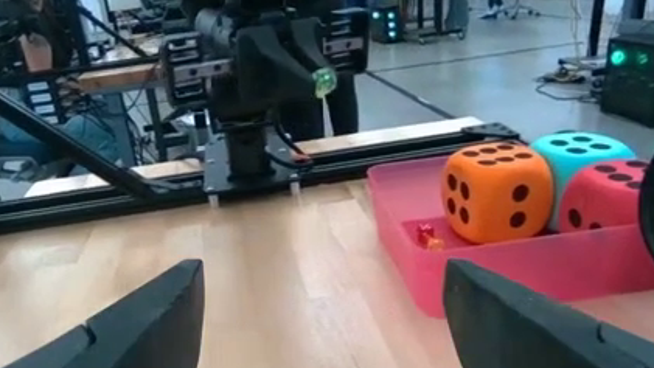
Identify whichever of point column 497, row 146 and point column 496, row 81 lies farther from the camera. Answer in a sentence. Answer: Point column 496, row 81 is more distant.
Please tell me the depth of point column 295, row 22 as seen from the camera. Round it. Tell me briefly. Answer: Roughly 0.4 m from the viewpoint.
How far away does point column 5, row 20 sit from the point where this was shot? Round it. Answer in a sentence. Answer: That's 1.7 m.
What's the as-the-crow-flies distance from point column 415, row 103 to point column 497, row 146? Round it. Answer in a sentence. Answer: The distance is about 3.2 m.
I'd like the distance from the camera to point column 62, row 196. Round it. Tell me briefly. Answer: Around 0.7 m.
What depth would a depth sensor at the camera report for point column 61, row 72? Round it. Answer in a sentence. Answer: Point column 61, row 72 sits about 1.8 m away.
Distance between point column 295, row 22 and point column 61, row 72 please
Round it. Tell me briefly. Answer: About 1.7 m, straight-line.
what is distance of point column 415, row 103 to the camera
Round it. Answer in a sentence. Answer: It's roughly 3.7 m from the lens.
